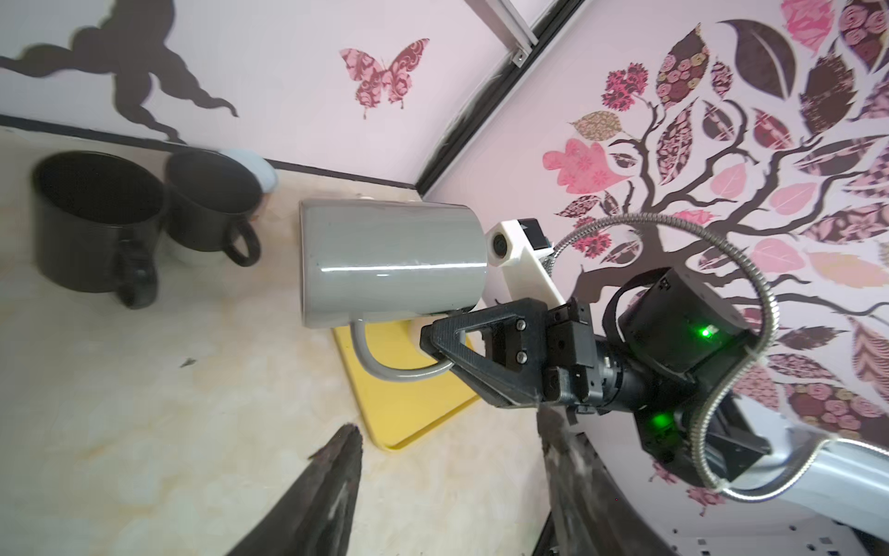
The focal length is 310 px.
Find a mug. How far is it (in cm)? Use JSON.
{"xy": [100, 199], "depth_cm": 29.8}
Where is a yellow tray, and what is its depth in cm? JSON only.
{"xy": [403, 408], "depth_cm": 44.8}
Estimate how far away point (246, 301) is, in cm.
38.9
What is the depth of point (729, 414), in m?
0.252
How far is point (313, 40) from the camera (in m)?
0.488
